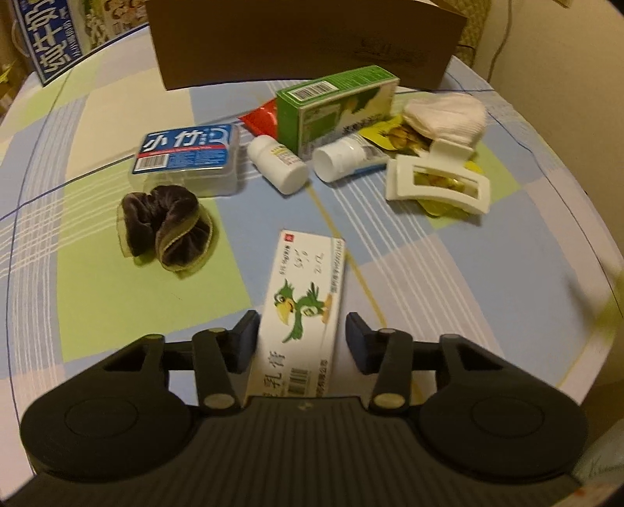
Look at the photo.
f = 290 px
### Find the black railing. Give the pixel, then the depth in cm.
The camera can't see the black railing from here.

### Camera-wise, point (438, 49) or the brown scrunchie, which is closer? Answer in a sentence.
Of point (438, 49) and the brown scrunchie, the camera is closer to the brown scrunchie.

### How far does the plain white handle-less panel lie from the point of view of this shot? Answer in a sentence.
This photo doesn't show any plain white handle-less panel.

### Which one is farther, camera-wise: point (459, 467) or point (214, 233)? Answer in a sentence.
Of point (459, 467) and point (214, 233), the more distant from the viewpoint is point (214, 233).

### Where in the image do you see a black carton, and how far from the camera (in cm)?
I can't find the black carton in this picture.

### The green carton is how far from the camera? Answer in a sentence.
The camera sees the green carton at a depth of 20.3 centimeters.

